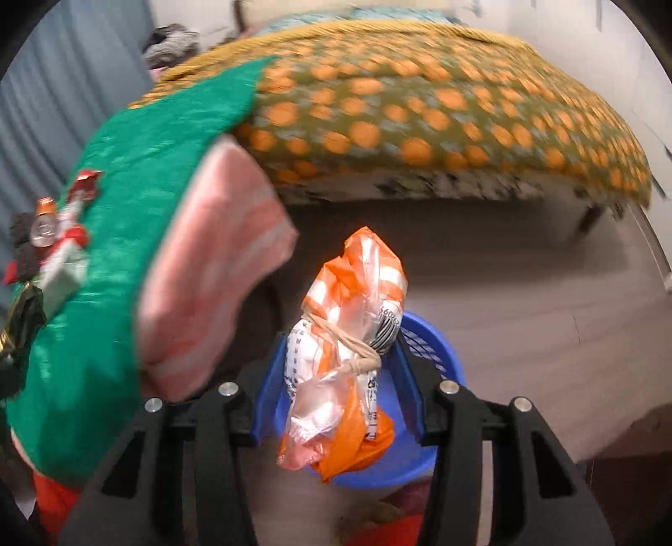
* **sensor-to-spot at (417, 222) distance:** 28.5 inches
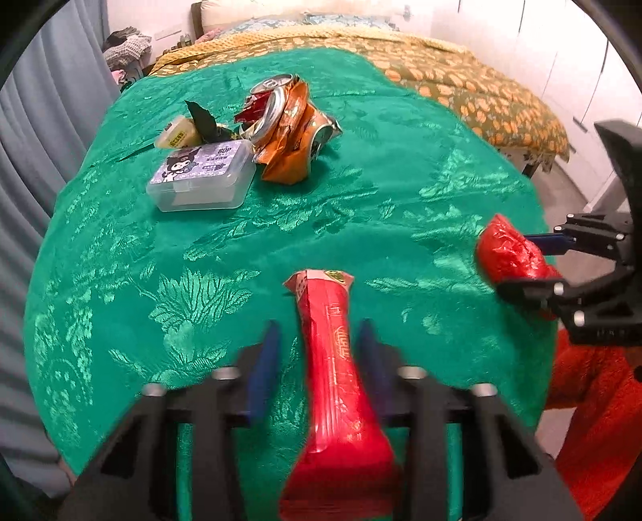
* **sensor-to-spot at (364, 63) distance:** 16.6 inches
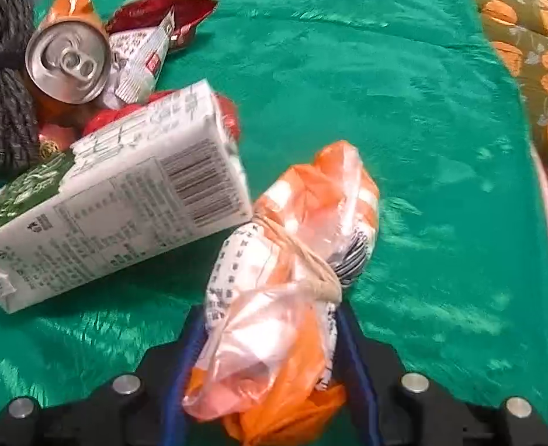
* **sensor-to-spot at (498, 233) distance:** 5.6 inches
